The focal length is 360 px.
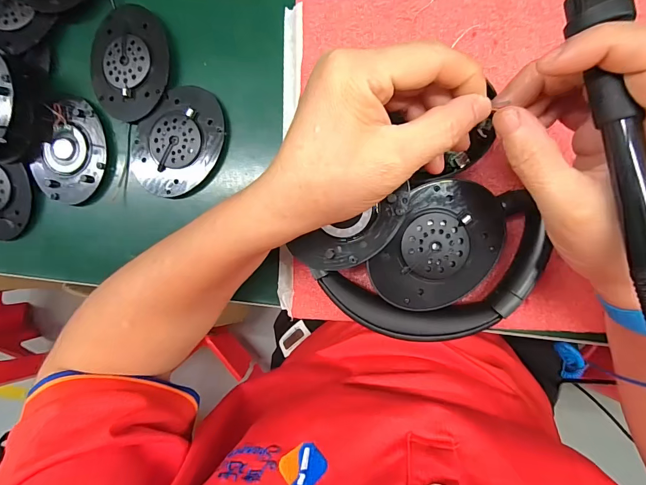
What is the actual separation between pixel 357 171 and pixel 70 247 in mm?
272

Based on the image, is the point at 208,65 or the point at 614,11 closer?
the point at 614,11

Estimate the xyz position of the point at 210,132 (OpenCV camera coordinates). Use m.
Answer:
(-0.085, -0.084, 0.269)

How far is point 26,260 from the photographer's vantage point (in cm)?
29.9

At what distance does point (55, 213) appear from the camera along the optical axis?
0.293m

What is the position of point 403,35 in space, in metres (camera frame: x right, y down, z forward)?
(0.056, -0.145, 0.246)

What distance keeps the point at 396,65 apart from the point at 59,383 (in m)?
0.265

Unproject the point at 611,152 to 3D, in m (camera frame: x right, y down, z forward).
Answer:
(0.118, -0.037, 0.145)

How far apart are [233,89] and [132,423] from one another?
23.5cm

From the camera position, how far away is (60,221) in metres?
0.294

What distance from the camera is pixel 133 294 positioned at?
8.57 inches

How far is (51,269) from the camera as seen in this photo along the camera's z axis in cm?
30.1

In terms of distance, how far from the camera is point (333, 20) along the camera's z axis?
251 millimetres

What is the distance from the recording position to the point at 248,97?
274 millimetres

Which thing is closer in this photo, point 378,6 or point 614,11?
point 614,11

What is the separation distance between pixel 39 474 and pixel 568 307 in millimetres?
321

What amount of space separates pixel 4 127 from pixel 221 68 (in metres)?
0.163

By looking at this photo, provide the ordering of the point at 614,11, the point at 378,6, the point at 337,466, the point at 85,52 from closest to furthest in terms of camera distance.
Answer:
the point at 614,11 → the point at 337,466 → the point at 378,6 → the point at 85,52

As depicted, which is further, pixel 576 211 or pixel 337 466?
pixel 337 466

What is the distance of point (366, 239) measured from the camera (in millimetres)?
227

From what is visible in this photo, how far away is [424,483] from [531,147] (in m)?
0.187

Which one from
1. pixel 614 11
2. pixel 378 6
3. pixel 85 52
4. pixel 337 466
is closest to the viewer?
pixel 614 11

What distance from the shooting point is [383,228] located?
22.5 centimetres
